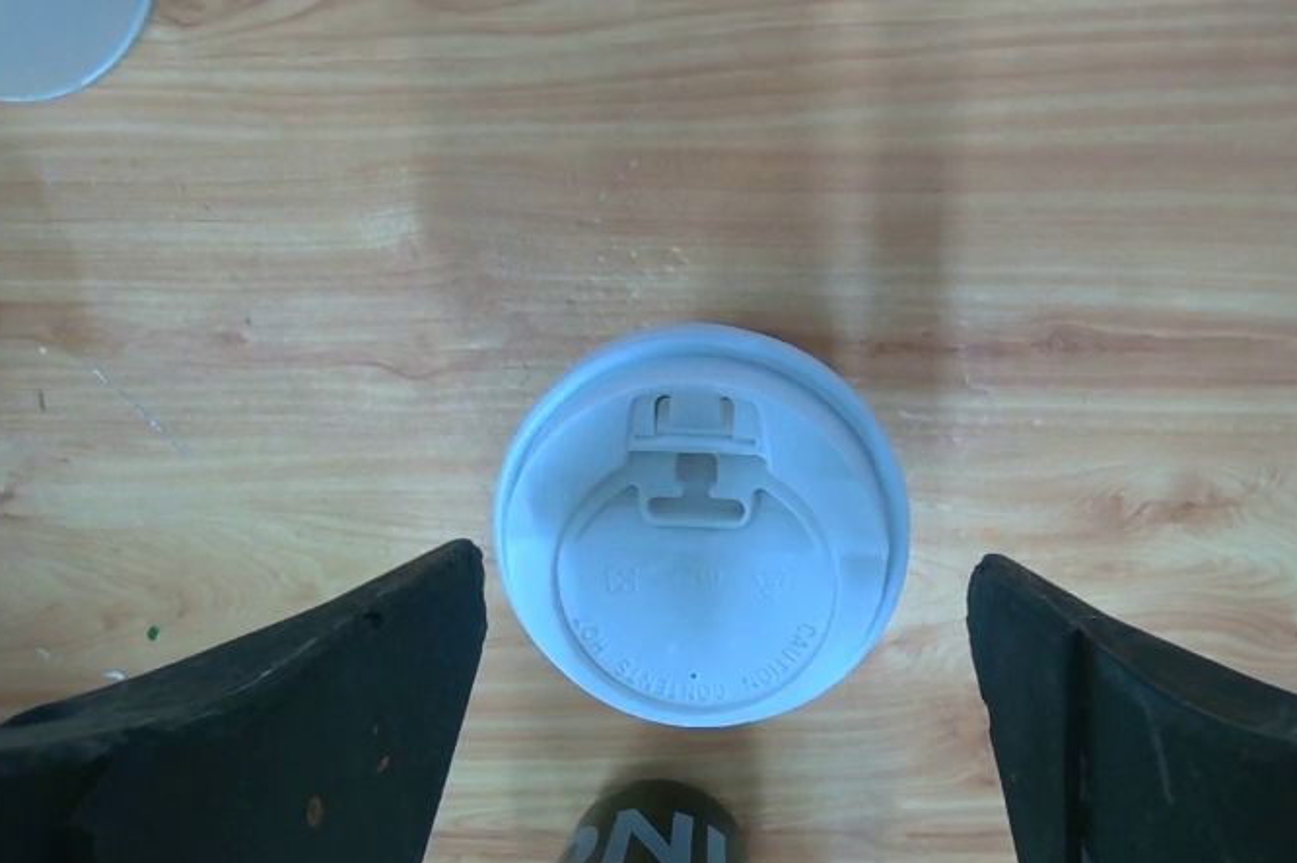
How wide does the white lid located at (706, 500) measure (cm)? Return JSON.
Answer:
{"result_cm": 8.4}
